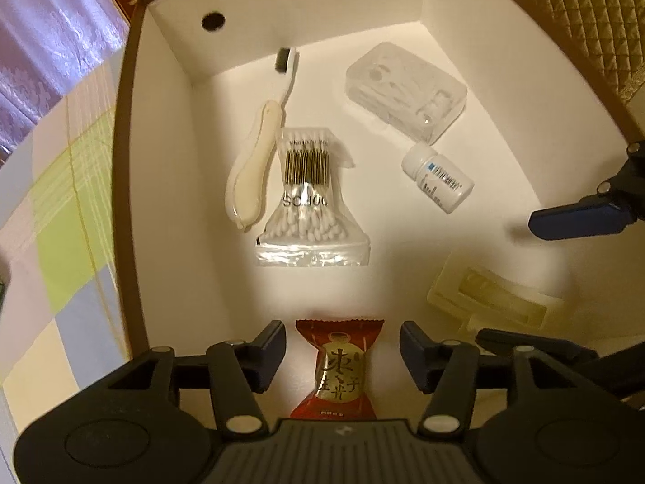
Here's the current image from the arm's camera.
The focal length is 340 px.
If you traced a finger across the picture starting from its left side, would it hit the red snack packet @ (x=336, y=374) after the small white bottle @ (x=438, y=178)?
no
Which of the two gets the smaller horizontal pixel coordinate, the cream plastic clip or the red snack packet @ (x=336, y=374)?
the red snack packet
